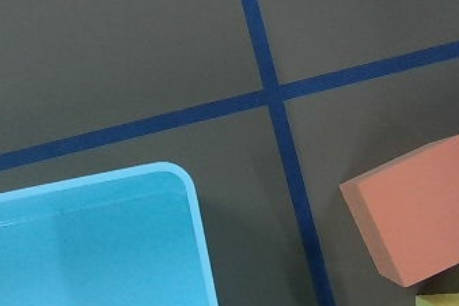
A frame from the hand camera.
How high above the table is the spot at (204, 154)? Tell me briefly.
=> It's 0.0 cm up.
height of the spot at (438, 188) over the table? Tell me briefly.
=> Its height is 5.9 cm.
